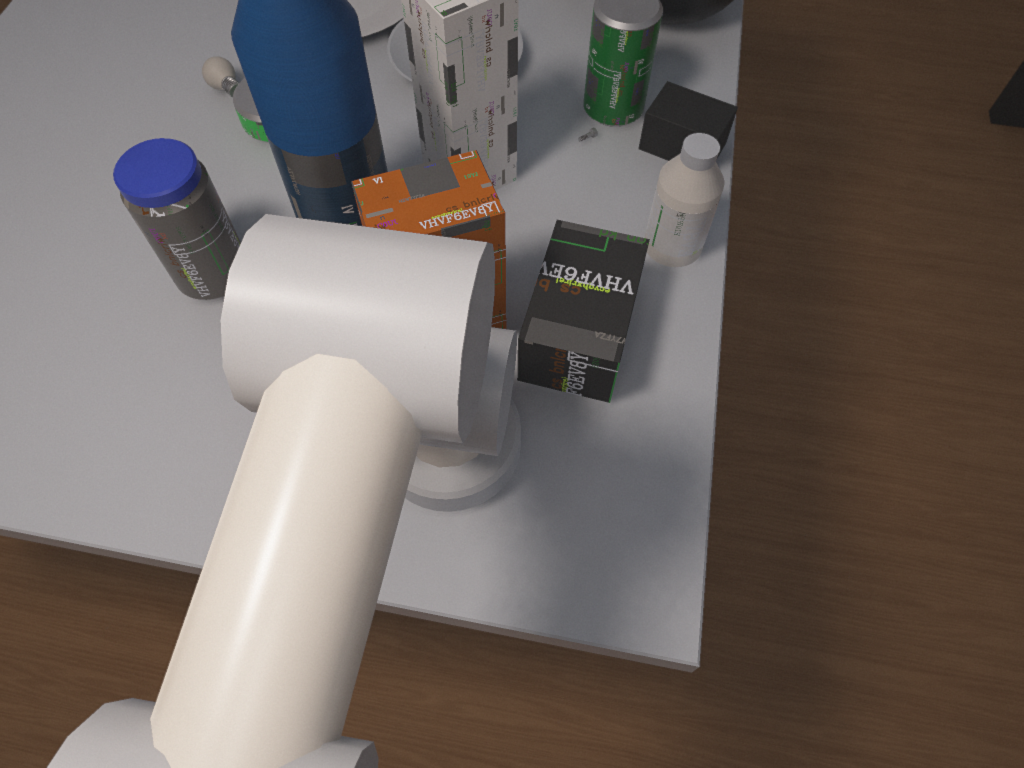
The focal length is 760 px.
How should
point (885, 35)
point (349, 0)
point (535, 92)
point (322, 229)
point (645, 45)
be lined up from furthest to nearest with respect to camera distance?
point (885, 35) > point (349, 0) > point (535, 92) > point (645, 45) > point (322, 229)

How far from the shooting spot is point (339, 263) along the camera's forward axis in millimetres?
298

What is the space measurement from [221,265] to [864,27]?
2091 mm

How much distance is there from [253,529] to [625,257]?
438mm

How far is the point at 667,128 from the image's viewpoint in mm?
750

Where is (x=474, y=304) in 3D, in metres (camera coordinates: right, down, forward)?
(-0.015, -0.032, 0.304)

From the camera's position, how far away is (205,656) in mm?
260

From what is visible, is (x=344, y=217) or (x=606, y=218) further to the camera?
(x=606, y=218)

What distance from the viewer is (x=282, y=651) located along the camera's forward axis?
260 mm

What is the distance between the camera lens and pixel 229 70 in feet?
2.663

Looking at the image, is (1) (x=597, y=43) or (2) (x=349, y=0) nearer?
(1) (x=597, y=43)

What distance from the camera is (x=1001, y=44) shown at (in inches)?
81.30

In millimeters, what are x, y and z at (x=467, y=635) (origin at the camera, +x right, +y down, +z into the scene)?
(-77, 433, 1300)

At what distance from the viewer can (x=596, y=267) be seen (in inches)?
24.79

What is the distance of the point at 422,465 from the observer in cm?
57.8

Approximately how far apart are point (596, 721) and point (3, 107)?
1.172 metres

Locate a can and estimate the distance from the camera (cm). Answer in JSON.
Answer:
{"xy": [620, 59], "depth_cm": 73.1}

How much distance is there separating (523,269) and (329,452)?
0.459 m

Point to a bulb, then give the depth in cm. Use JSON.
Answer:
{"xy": [220, 74], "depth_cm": 80.6}
